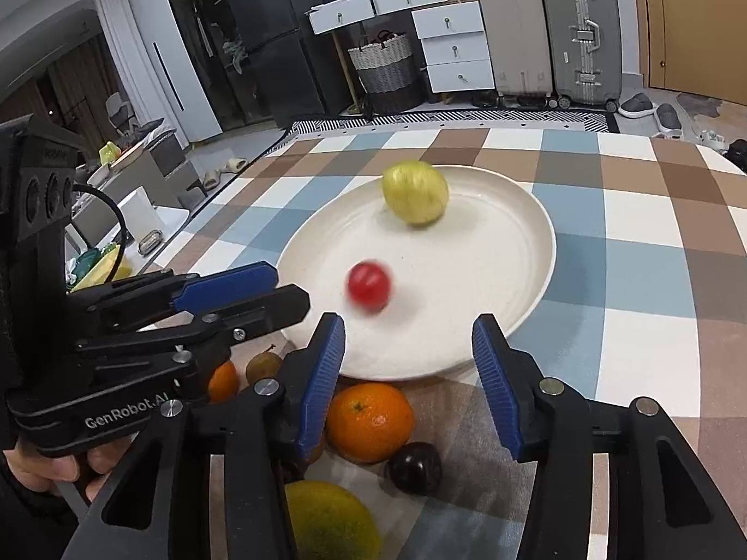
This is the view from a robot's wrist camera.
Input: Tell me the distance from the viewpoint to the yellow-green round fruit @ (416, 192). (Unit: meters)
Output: 0.260 m.
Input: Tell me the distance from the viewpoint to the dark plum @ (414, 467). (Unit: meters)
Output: 0.126 m.
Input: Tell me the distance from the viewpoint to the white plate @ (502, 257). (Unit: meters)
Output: 0.234 m.
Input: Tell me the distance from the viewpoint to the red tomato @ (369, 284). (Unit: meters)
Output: 0.213 m.
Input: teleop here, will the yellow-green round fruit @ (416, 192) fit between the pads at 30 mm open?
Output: No.
